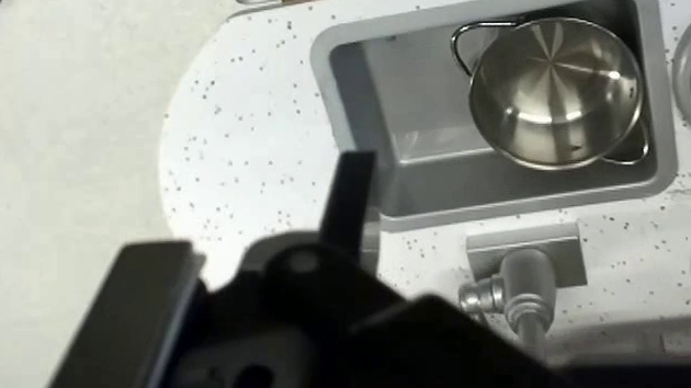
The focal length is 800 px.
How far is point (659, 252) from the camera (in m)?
0.68
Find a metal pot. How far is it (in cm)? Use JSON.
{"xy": [555, 76], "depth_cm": 63.6}
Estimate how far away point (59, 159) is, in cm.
139.6
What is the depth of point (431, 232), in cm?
69.3
